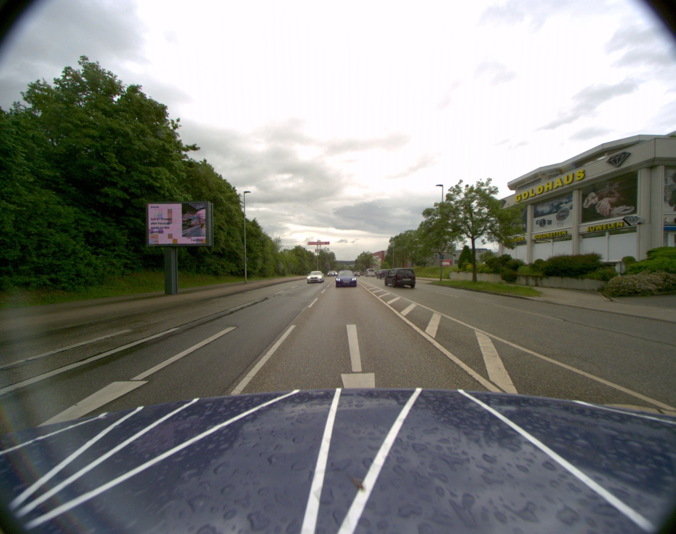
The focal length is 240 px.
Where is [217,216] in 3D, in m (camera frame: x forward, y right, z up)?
(24.54, -12.55, 5.50)

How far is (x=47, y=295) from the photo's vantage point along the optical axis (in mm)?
12188

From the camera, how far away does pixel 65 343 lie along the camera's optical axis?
19.5ft

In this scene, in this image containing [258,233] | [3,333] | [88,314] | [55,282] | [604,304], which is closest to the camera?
[3,333]

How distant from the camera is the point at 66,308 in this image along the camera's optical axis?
10.1 metres

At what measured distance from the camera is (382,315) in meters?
8.30

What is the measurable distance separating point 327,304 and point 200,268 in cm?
2143

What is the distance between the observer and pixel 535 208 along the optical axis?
27.7 metres

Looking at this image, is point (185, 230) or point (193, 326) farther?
point (185, 230)

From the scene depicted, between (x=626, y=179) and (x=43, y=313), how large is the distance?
1448 inches

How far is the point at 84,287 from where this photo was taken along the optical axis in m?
14.3

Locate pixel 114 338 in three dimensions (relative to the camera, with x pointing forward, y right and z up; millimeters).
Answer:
(6313, -5982, -1821)

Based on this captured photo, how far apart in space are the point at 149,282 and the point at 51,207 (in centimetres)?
756

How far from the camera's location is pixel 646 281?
11.3 metres

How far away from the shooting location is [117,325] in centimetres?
796

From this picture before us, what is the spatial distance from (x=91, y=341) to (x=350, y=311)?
24.8ft

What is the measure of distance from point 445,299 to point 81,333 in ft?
46.9

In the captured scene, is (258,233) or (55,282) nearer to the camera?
(55,282)

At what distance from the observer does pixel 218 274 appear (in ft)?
101

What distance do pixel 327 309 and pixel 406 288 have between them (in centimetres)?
1066

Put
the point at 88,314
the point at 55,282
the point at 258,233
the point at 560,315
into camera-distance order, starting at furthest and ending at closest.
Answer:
the point at 258,233 → the point at 55,282 → the point at 88,314 → the point at 560,315

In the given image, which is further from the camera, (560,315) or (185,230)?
(185,230)

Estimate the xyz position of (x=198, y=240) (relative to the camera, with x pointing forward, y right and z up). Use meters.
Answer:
(14.50, -8.60, 1.78)
